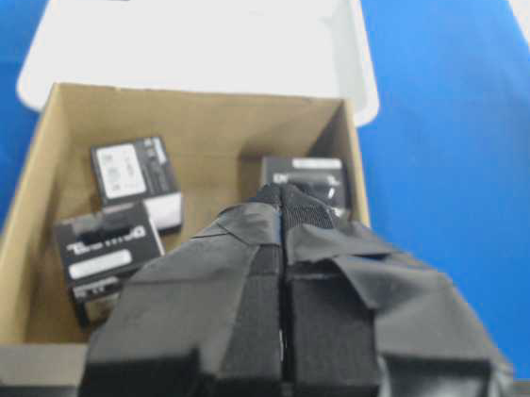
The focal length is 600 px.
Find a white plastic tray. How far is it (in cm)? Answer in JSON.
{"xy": [218, 41], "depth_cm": 54.5}
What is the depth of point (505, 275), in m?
0.415
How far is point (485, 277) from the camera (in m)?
0.412
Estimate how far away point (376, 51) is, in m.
0.564
